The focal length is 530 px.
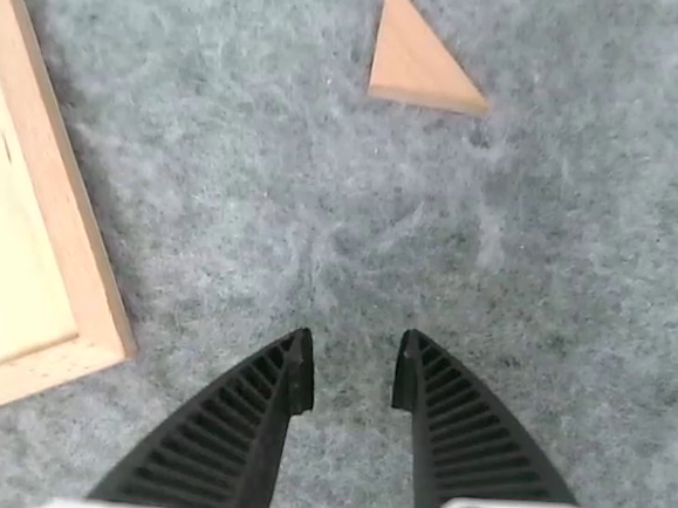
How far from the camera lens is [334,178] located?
0.509ft

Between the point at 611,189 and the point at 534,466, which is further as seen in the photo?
the point at 611,189

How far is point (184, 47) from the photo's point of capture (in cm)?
15.7

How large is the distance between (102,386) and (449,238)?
106 mm

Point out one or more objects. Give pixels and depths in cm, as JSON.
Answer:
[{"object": "wooden triangle", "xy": [422, 64], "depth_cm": 15.3}]

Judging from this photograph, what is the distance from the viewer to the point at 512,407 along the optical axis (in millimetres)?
151

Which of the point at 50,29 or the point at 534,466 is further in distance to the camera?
the point at 50,29

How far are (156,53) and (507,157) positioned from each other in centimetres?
10.7

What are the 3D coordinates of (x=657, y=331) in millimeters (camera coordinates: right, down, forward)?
(92, 23, 155)

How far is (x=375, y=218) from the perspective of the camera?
15.4 centimetres

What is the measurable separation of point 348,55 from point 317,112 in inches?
0.77

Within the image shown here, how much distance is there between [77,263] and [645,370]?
6.33 inches

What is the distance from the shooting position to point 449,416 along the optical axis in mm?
99

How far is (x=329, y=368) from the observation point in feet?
0.490

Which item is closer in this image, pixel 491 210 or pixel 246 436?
pixel 246 436

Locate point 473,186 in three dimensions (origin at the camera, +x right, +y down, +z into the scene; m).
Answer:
(0.039, -0.020, 0.156)

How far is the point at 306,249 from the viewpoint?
0.153 metres

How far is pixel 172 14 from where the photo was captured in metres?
0.157
